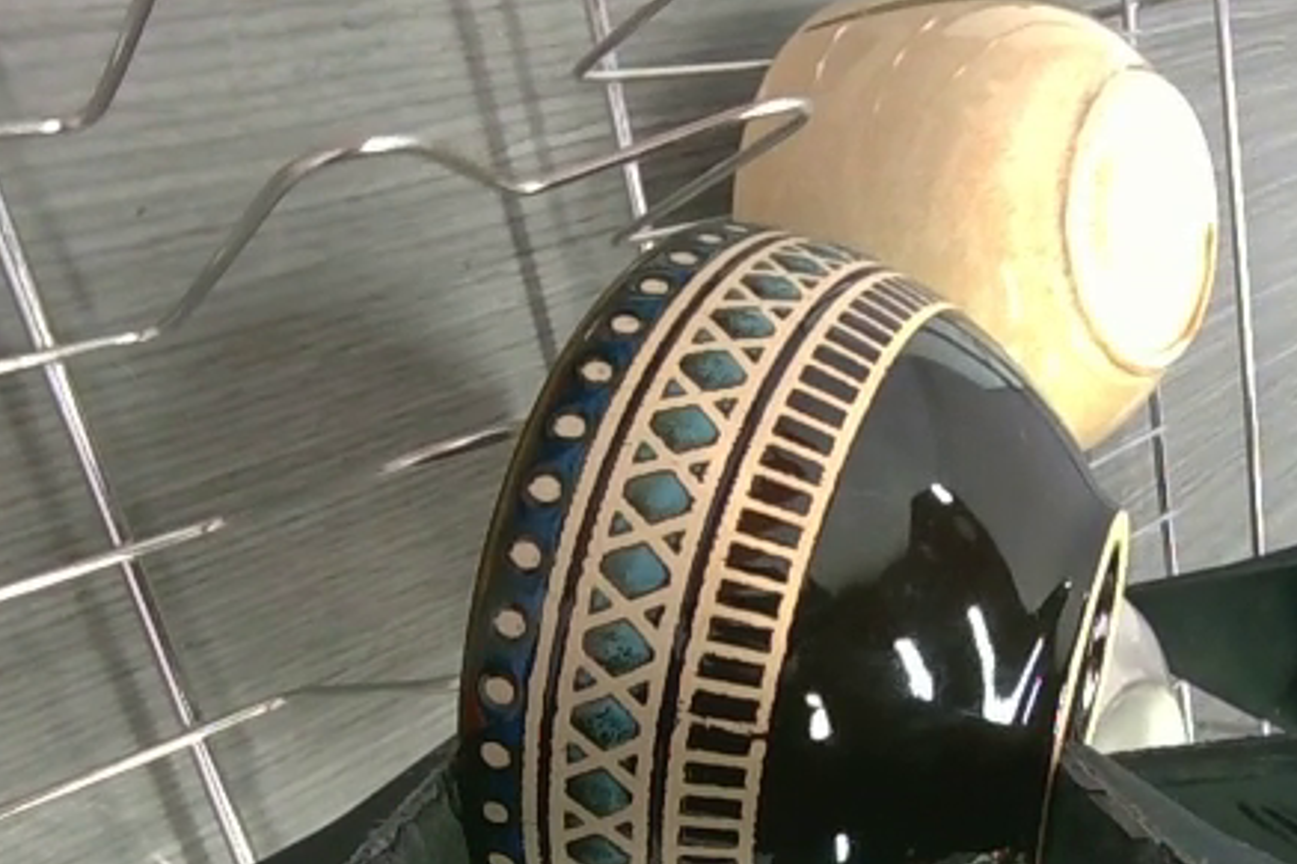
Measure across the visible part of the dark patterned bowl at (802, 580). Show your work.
Actual size ≈ 7.5 cm
Edges: (486, 559), (1090, 711)
Apparent size = √((1090 − 486)² + (711 − 559)²) = 623 px
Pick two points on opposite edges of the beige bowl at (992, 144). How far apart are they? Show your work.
Actual size ≈ 9.7 cm
Edges: (794, 35), (1204, 309)
Apparent size = √((1204 − 794)² + (309 − 35)²) = 493 px
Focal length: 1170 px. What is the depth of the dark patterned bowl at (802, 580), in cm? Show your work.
Depth = focal length × actual size ÷ apparent size = 1170 × 7.5 ÷ 623 = 14.1 cm
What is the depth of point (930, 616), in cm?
13.3
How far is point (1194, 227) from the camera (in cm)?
23.0
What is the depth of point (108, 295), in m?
0.189
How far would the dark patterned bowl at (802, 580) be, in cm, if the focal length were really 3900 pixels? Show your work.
Depth = focal length × actual size ÷ apparent size = 3900 × 7.5 ÷ 623 = 47.0 cm
